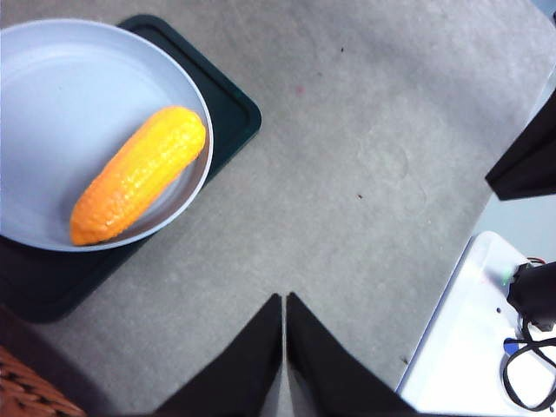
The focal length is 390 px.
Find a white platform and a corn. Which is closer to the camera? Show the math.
White platform: at (469, 340), depth ≈ 39.8 cm
Corn: at (138, 175), depth ≈ 29.2 cm
Comparison: 29.2 < 39.8
Answer: corn
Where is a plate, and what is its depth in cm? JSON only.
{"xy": [60, 104], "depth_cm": 33.6}
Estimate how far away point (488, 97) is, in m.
0.543
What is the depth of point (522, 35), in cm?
62.4
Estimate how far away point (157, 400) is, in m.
0.294
